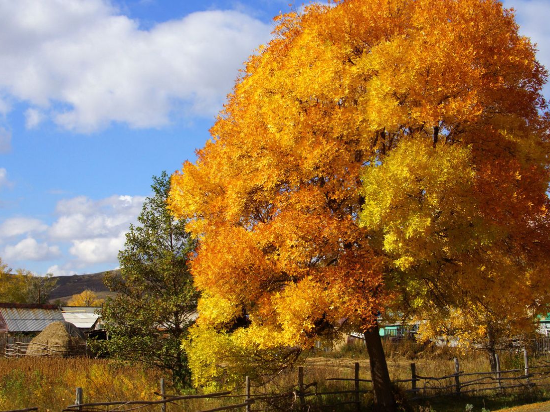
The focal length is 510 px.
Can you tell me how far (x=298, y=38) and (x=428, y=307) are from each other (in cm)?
899

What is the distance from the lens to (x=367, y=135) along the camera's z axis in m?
13.4

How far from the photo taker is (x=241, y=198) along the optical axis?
46.6ft

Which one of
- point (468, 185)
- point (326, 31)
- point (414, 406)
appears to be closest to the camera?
point (468, 185)

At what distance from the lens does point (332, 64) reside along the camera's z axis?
44.3 feet

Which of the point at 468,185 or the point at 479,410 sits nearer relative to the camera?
the point at 468,185

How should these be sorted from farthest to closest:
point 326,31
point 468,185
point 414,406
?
point 414,406
point 326,31
point 468,185

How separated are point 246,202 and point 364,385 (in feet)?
32.8

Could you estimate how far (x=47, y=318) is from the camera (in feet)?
174

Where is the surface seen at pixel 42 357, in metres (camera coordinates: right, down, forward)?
(-15.29, 9.99, 32.99)

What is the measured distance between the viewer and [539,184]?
13.6m

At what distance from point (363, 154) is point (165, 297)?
939 centimetres

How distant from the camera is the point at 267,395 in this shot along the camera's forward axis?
15191 millimetres

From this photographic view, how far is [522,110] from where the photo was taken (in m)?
14.8

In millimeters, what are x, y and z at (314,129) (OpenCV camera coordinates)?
(1021, -1987, 13401)

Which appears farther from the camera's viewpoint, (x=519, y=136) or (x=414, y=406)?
(x=414, y=406)

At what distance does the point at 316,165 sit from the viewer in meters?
13.3

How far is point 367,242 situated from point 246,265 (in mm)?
3358

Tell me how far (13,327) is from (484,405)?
45231mm

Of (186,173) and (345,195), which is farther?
(186,173)

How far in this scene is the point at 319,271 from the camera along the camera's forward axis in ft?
44.6

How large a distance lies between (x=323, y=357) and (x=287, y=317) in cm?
3005

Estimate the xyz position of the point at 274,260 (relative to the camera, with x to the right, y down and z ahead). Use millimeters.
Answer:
(-19, 1463, 13786)
